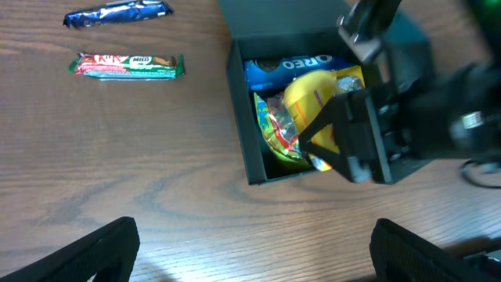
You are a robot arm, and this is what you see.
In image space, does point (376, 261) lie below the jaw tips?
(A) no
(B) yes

B

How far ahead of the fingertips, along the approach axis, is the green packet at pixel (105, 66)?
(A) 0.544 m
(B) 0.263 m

B

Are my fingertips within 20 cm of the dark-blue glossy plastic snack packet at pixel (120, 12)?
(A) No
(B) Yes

A

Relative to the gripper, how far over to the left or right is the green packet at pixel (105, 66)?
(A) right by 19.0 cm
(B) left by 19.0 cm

B

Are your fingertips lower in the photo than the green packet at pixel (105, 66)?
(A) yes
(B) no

A

